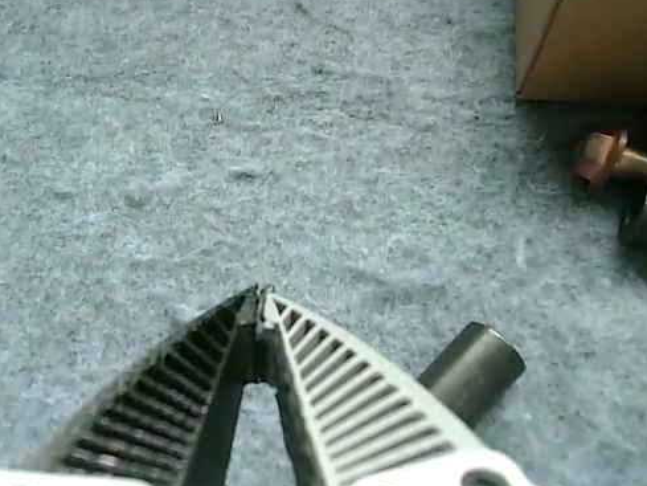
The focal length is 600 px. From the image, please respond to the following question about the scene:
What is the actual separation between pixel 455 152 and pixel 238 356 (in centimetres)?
10.5

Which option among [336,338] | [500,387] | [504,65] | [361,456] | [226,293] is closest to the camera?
[361,456]

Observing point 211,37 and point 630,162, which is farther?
point 211,37

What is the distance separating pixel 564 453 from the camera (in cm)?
15.6

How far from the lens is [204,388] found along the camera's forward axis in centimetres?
10.2

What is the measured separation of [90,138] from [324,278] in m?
0.097

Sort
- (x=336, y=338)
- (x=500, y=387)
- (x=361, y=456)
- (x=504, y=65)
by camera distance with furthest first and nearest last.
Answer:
(x=504, y=65) → (x=500, y=387) → (x=336, y=338) → (x=361, y=456)

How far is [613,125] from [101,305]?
166mm

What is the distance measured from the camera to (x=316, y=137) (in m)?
0.195

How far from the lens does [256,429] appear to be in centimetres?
16.4

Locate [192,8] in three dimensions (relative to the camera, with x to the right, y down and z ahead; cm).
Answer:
(-4.9, -8.8, 21.9)

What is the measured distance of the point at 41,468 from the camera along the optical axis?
81 mm

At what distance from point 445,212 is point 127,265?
0.099 meters

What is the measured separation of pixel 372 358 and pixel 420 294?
7.0cm

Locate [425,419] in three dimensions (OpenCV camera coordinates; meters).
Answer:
(0.015, 0.027, 0.093)

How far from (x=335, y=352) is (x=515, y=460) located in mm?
75

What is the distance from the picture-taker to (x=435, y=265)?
0.577 feet

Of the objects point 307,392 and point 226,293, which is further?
point 226,293

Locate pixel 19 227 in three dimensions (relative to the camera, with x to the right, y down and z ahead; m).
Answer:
(-0.100, -0.005, 0.192)

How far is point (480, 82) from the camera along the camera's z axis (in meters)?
0.197

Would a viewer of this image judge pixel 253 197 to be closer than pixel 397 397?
No

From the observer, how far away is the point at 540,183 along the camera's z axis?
18.3cm

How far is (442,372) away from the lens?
0.152 metres
